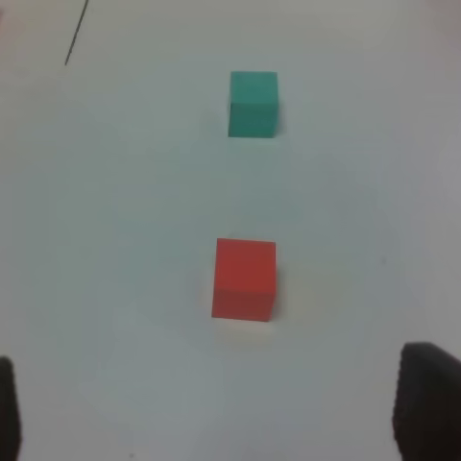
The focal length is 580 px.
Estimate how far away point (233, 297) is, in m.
0.382
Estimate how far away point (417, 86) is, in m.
0.571
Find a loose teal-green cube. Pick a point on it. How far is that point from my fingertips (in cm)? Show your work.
Where the fingertips would meet: at (193, 377), depth: about 12.0 cm
Loose teal-green cube: at (254, 105), depth: about 49.4 cm
Ahead = object depth - fingertip depth = 49.4 - 12.0 = 37.4 cm
Right of the fingertips: about 5.8 cm
Down from the fingertips: about -13.6 cm
Distance = sqrt(ahead^2 + right^2 + down^2) = sqrt(37.4^2 + 5.8^2 + (-13.6)^2) = 40.2 cm
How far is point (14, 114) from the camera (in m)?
0.539
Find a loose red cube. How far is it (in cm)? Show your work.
Pixel: (246, 279)
Edges: (243, 319), (248, 240)
Size in pixels = sqrt((248 - 243)^2 + (319 - 240)^2) = 79 px
Actual size: about 5.5 cm
Depth = focal length * actual size / size in pixels = 580 * 5.5 / 79 = 40.4 cm
